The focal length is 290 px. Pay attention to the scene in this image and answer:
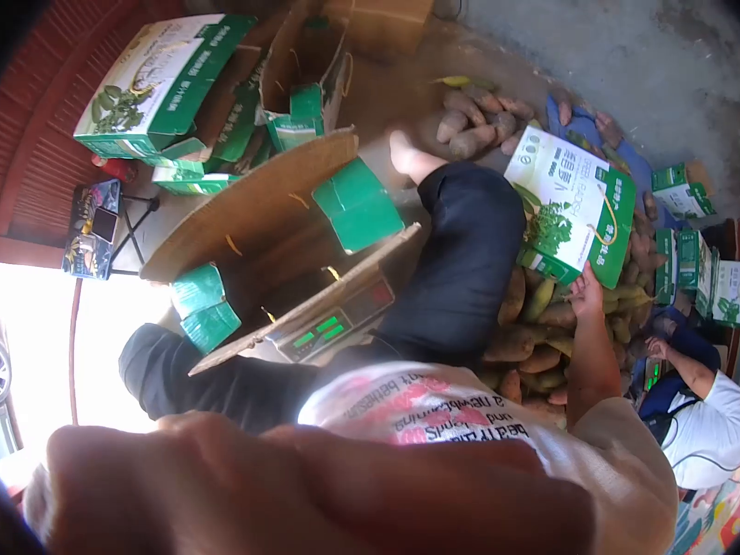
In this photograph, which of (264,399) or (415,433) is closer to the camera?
(415,433)

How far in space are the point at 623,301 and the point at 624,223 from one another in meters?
0.411

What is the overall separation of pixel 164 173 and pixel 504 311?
1.026 meters

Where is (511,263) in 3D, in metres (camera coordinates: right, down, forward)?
(0.221, -0.022, 0.408)

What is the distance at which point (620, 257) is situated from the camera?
0.451 meters

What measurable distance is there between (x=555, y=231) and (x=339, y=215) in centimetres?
46.1

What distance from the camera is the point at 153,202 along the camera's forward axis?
68.3cm

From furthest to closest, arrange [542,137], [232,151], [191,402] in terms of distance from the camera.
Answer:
[542,137] → [232,151] → [191,402]

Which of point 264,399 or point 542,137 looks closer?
point 264,399

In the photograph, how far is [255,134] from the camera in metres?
0.572

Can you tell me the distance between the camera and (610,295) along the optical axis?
0.658 metres

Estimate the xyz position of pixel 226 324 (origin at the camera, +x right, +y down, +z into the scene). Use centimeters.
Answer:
(-20.9, 6.7, 37.4)

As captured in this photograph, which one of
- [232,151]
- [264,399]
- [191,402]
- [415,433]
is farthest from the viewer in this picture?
[232,151]

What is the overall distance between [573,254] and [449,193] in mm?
322

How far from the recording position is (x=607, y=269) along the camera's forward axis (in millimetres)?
457

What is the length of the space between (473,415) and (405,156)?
60.5cm

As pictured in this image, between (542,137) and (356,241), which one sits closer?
(356,241)

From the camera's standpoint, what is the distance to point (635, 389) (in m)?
0.808

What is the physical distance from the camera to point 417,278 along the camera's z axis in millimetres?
482

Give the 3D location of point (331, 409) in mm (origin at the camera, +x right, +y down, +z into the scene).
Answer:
(-46, 152, 304)

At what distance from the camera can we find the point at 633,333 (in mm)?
831

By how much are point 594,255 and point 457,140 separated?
494 mm

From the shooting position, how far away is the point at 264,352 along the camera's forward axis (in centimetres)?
73.4
